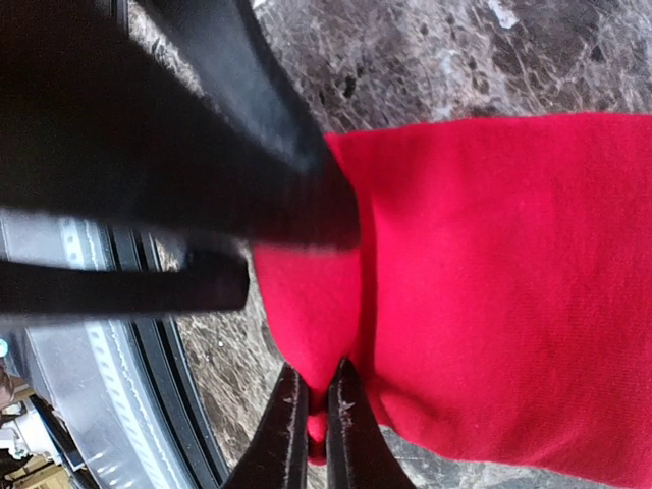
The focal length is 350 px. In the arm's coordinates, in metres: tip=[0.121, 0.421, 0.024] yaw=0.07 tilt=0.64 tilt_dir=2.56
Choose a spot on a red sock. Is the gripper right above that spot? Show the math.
Red sock: at (487, 310)
Going straight down, the gripper lands at: (320, 369)
Gap right in the picture: about 0.036 m
Gap up in the picture: about 0.021 m
Picture right, in the arm's axes = (cos(yaw), sin(yaw)) = (cos(0.07), sin(0.07)) = (0.998, 0.070)
Picture up, in the arm's axes = (-sin(yaw), cos(yaw)) = (-0.070, 0.998)
Move = gap right * picture right + gap up * picture up = 0.036 * (0.998, 0.070) + 0.021 * (-0.070, 0.998) = (0.034, 0.023) m
Goal = tip + move = (0.121, 0.421) + (0.034, 0.023) = (0.155, 0.444) m
Length of the move = sqrt(0.034^2 + 0.023^2) = 0.041 m
Lined up (within 0.02 m)? 0.041 >= 0.02, so no
